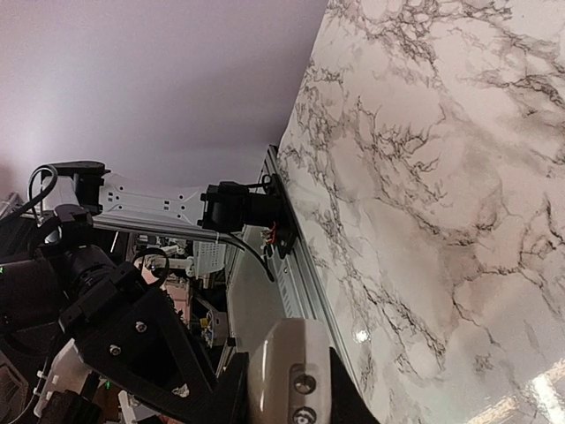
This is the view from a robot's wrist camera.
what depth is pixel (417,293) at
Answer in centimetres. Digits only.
22.9
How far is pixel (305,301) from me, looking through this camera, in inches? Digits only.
16.9
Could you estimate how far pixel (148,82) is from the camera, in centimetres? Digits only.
58.1
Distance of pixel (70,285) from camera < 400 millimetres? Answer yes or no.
Yes.
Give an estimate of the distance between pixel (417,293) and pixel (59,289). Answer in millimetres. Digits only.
291
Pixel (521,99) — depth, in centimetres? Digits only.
14.8
